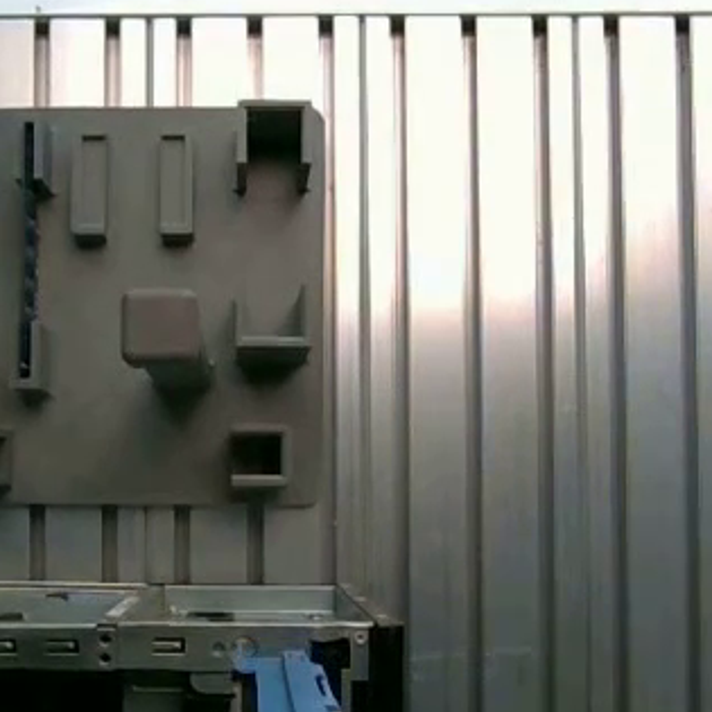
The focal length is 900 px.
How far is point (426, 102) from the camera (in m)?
0.49
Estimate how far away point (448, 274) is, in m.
0.49
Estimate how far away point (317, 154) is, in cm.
48.0
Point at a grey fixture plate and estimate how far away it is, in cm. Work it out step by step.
Pixel: (139, 181)
Edges: (131, 109), (131, 502)
Apparent span = 502 - 109 = 393 px
Actual span ≈ 21.3 cm
Depth = focal length * actual span / apparent span = 900 * 21.3 / 393 = 48.8 cm
